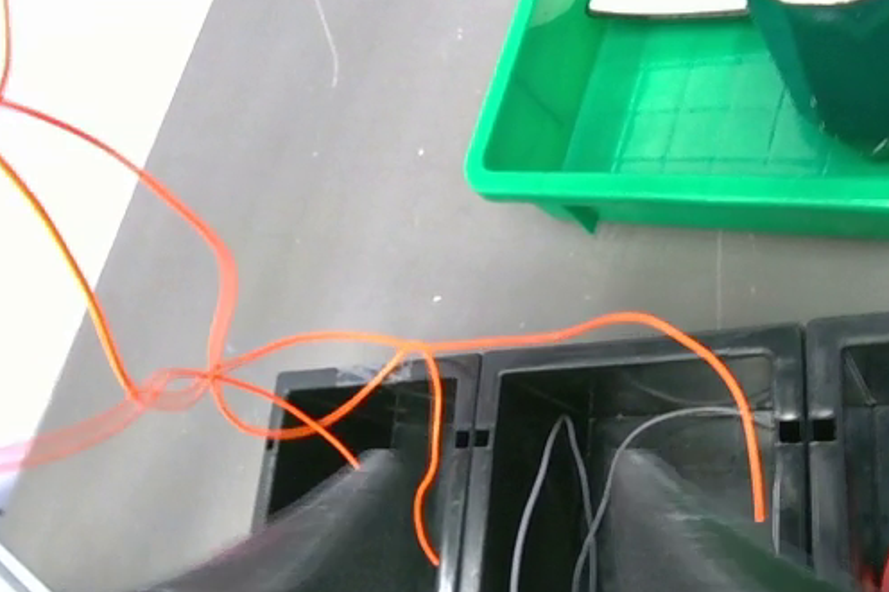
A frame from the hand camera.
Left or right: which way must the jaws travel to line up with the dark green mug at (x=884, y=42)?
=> right
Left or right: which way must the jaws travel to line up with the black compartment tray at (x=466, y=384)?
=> left
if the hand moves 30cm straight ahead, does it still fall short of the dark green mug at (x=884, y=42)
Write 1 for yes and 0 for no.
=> 0
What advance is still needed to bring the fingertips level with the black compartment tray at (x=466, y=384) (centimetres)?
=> 9.5cm
